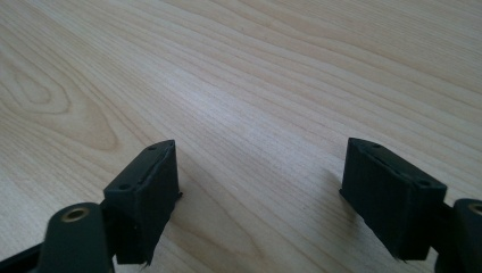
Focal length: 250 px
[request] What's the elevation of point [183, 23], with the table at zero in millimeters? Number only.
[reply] 0
